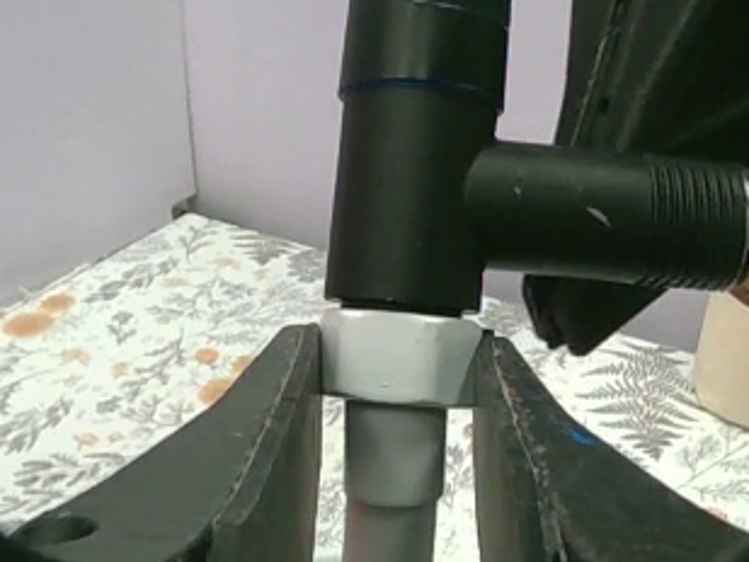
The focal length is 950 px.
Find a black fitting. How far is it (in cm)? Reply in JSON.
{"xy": [633, 219], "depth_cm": 13.7}
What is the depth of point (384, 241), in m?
0.135
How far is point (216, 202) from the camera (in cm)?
105.9
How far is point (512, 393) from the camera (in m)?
0.113
